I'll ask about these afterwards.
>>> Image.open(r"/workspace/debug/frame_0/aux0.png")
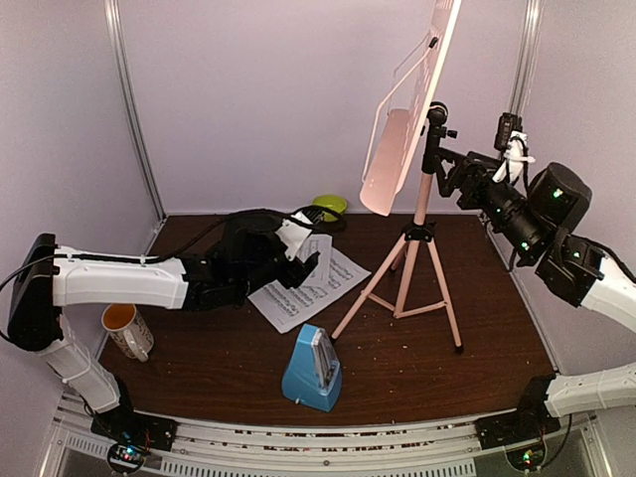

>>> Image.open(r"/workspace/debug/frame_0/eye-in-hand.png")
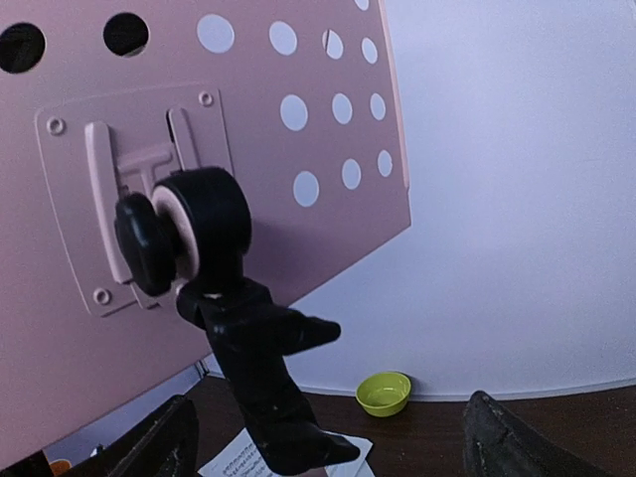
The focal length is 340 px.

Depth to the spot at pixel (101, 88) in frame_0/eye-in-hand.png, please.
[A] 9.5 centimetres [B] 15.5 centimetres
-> [A]
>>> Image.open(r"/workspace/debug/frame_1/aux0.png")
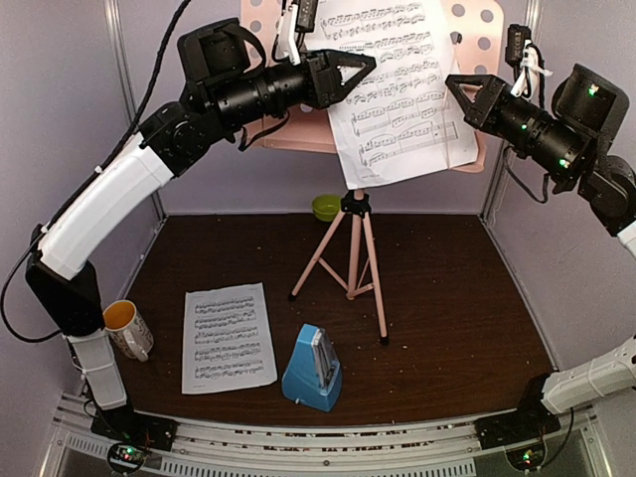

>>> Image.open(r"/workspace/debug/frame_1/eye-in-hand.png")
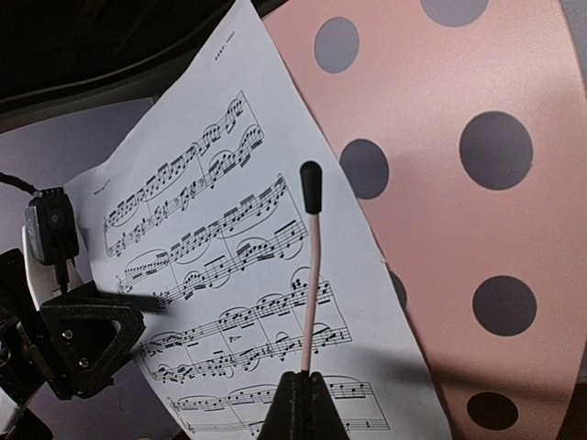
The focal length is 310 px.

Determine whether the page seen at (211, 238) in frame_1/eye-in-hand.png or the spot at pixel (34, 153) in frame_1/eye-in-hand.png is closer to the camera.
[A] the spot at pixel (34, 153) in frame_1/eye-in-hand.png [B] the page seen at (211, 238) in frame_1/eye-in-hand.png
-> [B]
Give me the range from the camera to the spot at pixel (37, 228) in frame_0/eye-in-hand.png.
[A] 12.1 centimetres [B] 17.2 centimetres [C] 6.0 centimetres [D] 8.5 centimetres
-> [D]
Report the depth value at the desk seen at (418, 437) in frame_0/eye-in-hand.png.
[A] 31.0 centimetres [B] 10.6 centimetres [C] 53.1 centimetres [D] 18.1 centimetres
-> [C]
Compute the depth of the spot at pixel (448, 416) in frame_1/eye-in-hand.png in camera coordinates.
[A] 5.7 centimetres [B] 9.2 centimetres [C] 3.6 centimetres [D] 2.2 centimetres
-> [B]
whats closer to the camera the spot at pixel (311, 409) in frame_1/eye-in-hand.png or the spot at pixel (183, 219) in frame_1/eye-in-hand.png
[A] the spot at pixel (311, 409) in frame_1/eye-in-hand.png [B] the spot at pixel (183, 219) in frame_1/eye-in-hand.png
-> [A]
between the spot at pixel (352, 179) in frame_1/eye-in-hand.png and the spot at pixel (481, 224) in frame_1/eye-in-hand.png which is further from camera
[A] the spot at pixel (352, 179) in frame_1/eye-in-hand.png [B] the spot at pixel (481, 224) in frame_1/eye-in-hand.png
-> [A]
